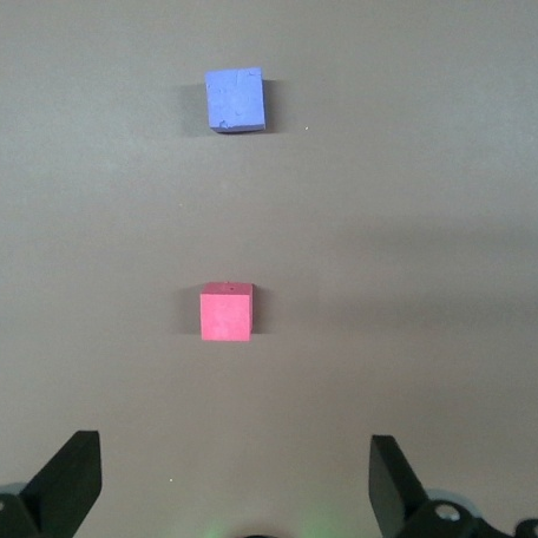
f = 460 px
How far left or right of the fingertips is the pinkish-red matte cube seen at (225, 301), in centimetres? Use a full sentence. The side offset from the fingertips to the pinkish-red matte cube seen at (225, 301) works out to 3.7cm to the left.
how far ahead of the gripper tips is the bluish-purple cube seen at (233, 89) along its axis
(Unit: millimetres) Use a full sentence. Counting only the direction the gripper points, the bluish-purple cube seen at (233, 89) is ahead of the jaw tips by 354mm.
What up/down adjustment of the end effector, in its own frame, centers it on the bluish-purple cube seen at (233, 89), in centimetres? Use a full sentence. The up/down move of the end effector in its own frame that lines it up with the bluish-purple cube seen at (233, 89) is 24.9cm up.
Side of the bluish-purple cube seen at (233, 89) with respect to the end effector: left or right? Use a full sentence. In the photo, the bluish-purple cube seen at (233, 89) is found to the left of the gripper.
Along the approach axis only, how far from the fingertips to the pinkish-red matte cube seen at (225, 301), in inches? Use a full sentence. The gripper's remaining advance to be level with the pinkish-red matte cube seen at (225, 301) is 15.3in.
